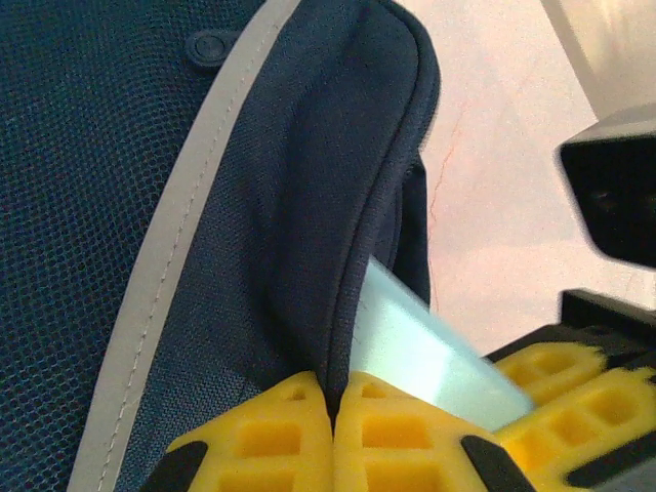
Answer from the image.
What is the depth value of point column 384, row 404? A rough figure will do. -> 7 cm from the camera.
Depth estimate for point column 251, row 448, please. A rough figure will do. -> Approximately 7 cm.
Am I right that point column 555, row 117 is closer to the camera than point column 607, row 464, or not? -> no
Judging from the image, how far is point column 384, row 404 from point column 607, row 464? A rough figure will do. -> That's roughly 5 cm.
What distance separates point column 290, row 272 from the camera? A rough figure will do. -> It's 10 cm away.
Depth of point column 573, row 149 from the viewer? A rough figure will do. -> About 12 cm from the camera.
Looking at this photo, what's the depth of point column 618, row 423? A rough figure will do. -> Its depth is about 9 cm.
